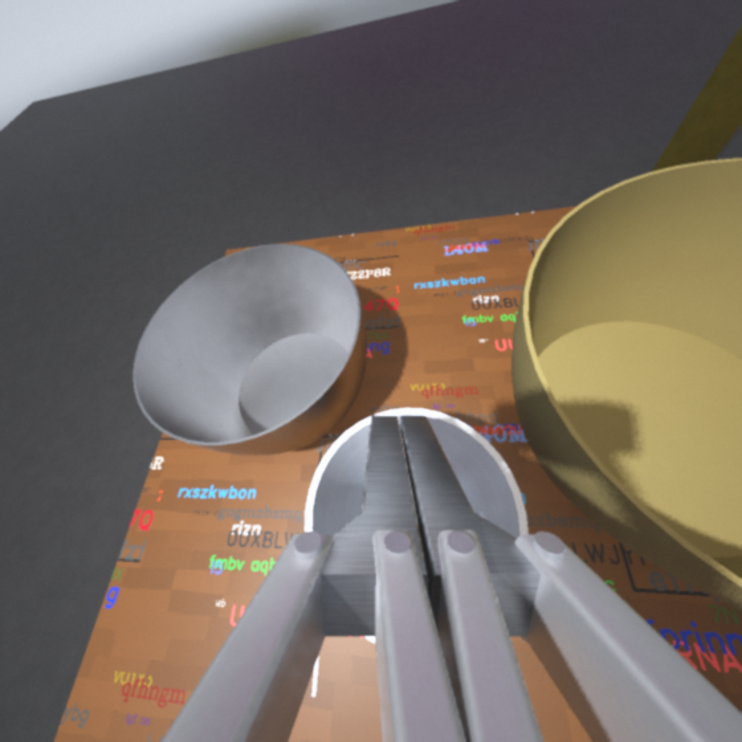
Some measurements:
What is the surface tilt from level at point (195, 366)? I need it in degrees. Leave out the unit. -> 77
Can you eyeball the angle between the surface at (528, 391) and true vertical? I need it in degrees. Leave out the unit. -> 5
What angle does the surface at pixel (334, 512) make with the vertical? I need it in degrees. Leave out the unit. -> 9
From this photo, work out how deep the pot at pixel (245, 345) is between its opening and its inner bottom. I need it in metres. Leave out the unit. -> 0.08
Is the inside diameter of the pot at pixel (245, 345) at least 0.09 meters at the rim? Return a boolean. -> True
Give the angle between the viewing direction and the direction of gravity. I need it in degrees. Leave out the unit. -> 29
